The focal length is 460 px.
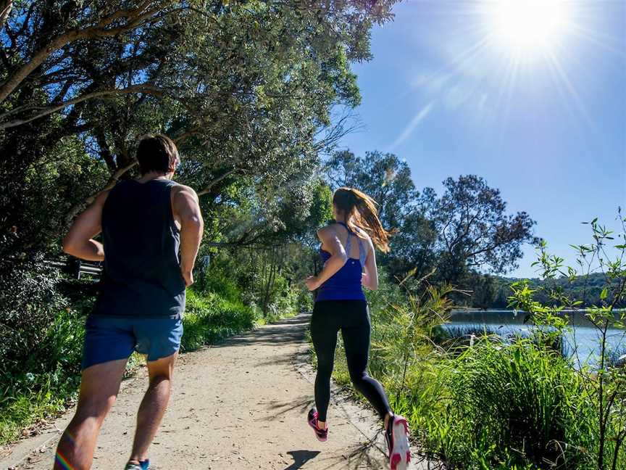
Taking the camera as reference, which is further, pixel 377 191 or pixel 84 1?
pixel 377 191

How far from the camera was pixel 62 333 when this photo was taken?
5.96 metres

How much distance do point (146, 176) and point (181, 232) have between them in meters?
0.38

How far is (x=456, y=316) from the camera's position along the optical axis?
59.7 ft

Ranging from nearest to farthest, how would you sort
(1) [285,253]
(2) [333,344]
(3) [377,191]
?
1. (2) [333,344]
2. (1) [285,253]
3. (3) [377,191]

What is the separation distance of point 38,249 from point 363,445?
178 inches

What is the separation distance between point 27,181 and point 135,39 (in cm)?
283

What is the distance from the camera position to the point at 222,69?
6.39 m

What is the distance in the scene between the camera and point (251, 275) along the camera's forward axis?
24.8m

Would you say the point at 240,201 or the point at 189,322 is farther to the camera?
the point at 240,201

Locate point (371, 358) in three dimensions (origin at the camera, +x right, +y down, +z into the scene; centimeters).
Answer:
(79, 168, 630)

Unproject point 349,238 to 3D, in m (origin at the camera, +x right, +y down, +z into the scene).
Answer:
(0.26, 0.02, 3.31)

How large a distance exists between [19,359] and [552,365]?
217 inches

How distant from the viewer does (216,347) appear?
10891 mm

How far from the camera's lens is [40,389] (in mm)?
4996

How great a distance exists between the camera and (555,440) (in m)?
2.64

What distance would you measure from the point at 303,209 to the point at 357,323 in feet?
33.3

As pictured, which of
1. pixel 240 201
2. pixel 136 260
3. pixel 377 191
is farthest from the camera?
pixel 377 191

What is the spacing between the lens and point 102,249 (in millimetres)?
2342

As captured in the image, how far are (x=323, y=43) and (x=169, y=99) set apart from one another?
265cm

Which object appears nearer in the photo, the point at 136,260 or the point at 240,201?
the point at 136,260

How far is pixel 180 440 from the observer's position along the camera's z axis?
3.87m

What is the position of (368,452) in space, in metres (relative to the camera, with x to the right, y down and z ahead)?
(0.42, 1.63, 3.47)
